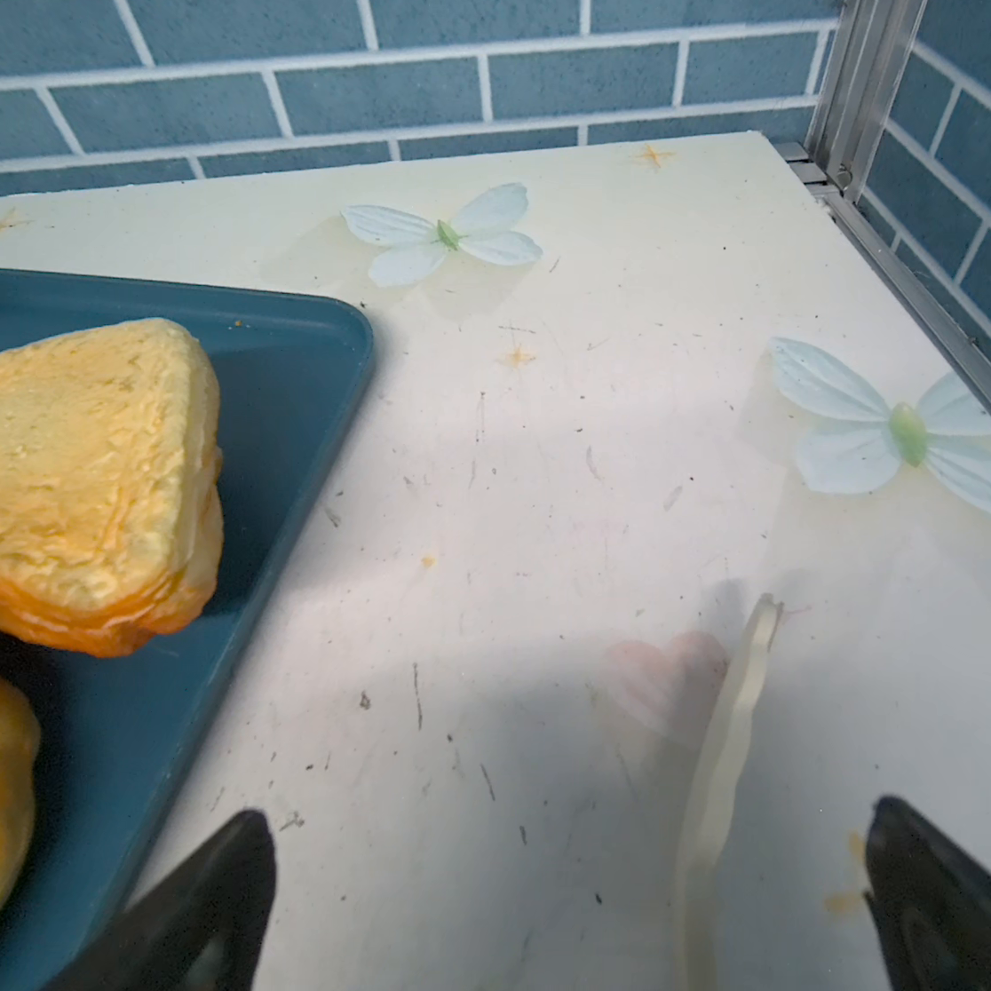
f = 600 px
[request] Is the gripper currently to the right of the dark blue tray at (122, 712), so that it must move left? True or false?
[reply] True.
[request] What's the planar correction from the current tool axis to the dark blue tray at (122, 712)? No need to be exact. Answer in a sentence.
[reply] To line the gripper up with the dark blue tray at (122, 712) in its own frame, it should move 12 cm to the left and 4 cm down.
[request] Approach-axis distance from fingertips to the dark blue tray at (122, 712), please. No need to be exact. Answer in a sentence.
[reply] Counting only the direction the gripper points, the dark blue tray at (122, 712) is ahead of the jaw tips by 6 cm.
